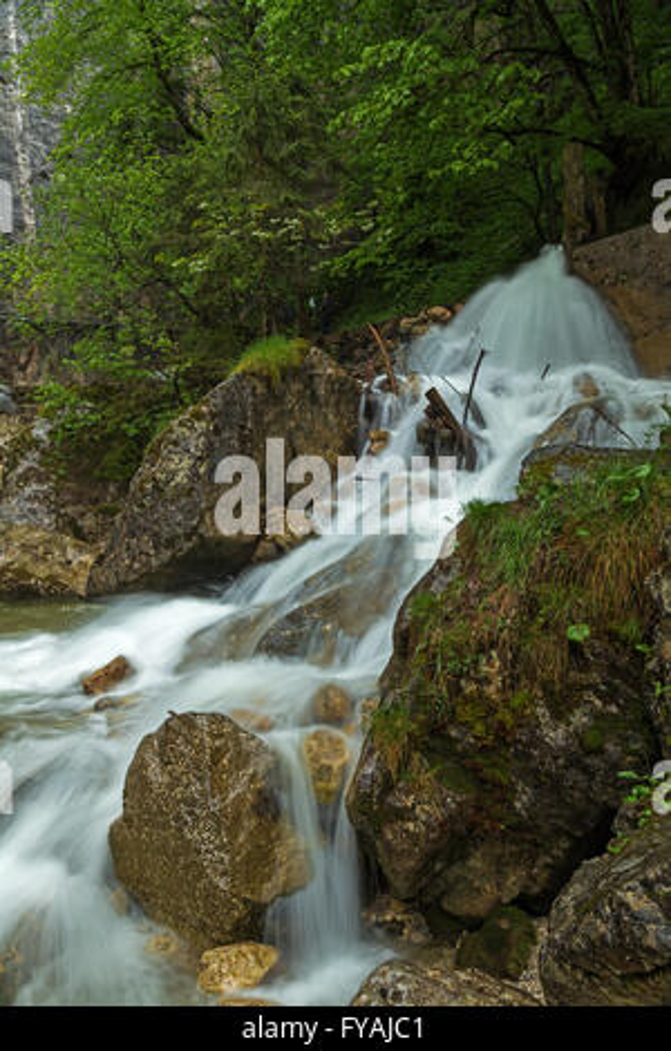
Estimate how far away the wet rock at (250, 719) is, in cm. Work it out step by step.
Edge pixels: (231, 714), (273, 727)
Actual size ≈ 28.9 cm
Size in the image = √((273 − 231)² + (727 − 714)²) = 44 px
Focal length ≈ 640 px
Depth = focal length × actual size / size in the image = 640 × 28.9 / 44 = 420.4 cm
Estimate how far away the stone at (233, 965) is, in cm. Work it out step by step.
Edge pixels: (197, 974), (278, 959)
Actual size ≈ 37.7 cm
Size in the image = √((278 − 197)² + (974 − 959)²) = 82 px
Depth = focal length × actual size / size in the image = 640 × 37.7 / 82 = 294.2 cm
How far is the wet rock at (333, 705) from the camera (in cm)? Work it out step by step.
Edge pixels: (312, 705), (354, 705)
Actual size ≈ 27.2 cm
Size in the image = 354 − 312 = 42 px
Depth = focal length × actual size / size in the image = 640 × 27.2 / 42 = 414.5 cm
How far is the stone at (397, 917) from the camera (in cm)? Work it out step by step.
Edge pixels: (367, 906), (430, 941)
Actual size ≈ 35.2 cm
Size in the image = √((430 − 367)² + (941 − 906)²) = 72 px
Depth = focal length × actual size / size in the image = 640 × 35.2 / 72 = 312.9 cm
